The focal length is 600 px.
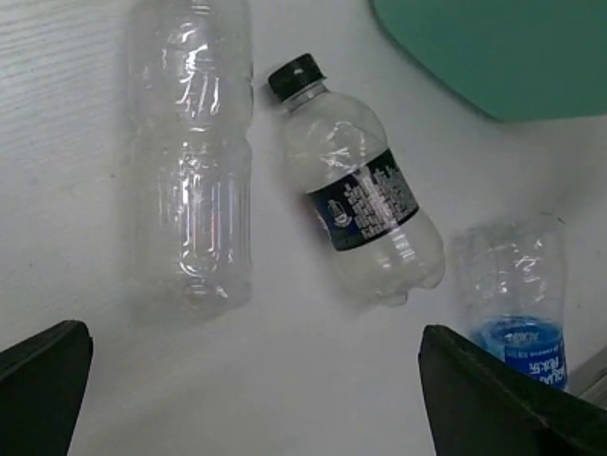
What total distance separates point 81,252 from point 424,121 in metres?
0.250

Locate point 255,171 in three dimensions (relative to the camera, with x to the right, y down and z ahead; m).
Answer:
(-0.030, -0.034, 0.369)

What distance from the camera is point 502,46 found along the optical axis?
1.180 feet

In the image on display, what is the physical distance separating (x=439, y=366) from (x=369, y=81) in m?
0.306

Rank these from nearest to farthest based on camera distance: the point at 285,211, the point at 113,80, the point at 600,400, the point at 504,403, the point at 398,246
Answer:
the point at 504,403, the point at 113,80, the point at 398,246, the point at 285,211, the point at 600,400

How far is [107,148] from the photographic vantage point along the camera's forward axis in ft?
1.068

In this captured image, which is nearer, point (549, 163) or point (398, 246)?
point (398, 246)

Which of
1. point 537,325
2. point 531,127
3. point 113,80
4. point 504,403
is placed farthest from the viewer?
point 531,127

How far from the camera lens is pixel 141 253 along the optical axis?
326 millimetres

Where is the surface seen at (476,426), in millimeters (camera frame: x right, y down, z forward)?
(31, 36, 107)

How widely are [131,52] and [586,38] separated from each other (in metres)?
0.234

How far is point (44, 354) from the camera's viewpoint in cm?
12.0

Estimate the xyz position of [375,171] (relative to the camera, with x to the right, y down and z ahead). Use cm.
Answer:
(4.1, -3.1, 34.5)

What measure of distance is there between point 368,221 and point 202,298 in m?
0.105

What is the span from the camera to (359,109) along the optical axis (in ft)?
1.147

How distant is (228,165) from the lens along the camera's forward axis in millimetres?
311

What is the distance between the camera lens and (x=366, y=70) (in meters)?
0.406

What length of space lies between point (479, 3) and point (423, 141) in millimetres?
112

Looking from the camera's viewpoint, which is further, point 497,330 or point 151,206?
point 497,330

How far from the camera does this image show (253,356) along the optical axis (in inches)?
14.64

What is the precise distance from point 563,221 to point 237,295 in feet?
1.039

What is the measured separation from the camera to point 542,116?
424 millimetres

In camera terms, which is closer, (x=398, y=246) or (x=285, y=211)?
(x=398, y=246)
